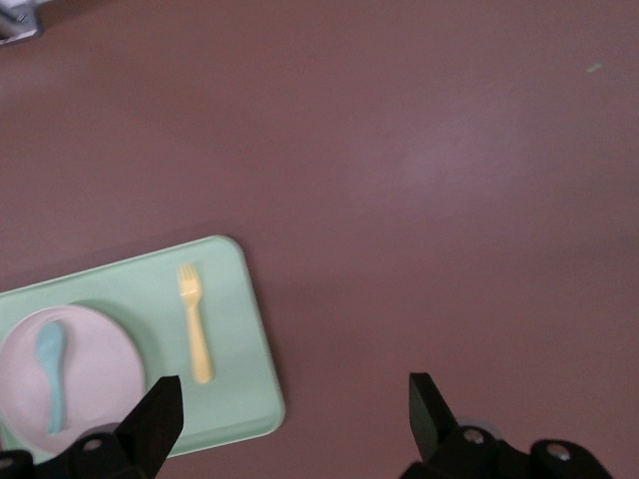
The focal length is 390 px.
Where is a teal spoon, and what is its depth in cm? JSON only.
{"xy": [50, 341], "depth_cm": 49.1}
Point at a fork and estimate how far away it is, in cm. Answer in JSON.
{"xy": [187, 273], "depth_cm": 49.6}
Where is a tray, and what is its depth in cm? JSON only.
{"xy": [238, 406], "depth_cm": 50.2}
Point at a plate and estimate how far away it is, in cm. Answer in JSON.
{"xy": [103, 371], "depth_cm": 50.4}
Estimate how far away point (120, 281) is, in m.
0.502
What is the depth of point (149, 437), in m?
0.120
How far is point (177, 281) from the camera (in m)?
0.498
